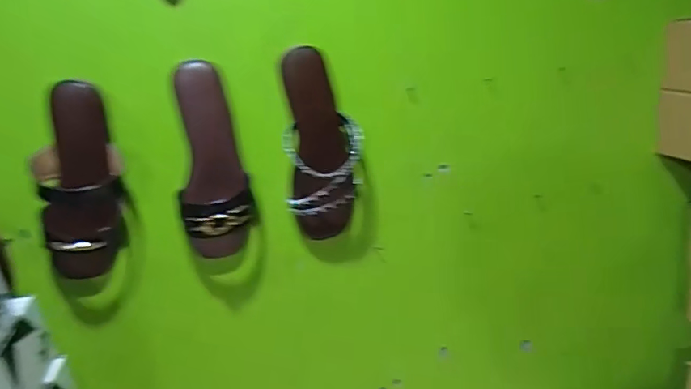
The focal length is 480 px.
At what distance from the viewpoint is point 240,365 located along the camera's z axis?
2.913 ft

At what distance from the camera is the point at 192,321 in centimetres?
81.0

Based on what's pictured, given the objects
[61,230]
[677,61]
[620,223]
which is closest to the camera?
[61,230]

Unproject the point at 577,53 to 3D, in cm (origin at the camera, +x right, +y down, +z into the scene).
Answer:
(32.5, -19.7, 67.9)

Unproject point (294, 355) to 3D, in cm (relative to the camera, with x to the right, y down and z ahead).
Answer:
(-9.9, 31.4, 94.5)

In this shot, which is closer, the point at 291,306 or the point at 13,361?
the point at 13,361

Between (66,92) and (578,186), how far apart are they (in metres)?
0.713

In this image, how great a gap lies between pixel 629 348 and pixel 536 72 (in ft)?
1.859

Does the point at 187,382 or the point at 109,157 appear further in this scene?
the point at 187,382

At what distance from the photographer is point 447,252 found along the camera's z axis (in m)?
0.796

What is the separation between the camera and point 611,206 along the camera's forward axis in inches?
30.44

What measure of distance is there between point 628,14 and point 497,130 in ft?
0.790

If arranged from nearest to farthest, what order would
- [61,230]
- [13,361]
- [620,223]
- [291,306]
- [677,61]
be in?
[13,361], [61,230], [677,61], [620,223], [291,306]

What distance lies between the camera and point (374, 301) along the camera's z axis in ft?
3.368

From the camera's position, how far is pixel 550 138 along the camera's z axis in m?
0.718

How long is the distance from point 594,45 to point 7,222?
2.637ft

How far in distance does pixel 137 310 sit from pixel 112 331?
45 mm

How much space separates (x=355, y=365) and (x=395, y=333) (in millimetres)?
104

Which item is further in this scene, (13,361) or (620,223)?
(620,223)

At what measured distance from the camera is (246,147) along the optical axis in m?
0.616

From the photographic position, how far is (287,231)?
2.234 ft

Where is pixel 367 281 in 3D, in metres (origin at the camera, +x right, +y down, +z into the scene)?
(0.047, 0.183, 1.018)

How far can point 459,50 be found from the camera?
25.51 inches
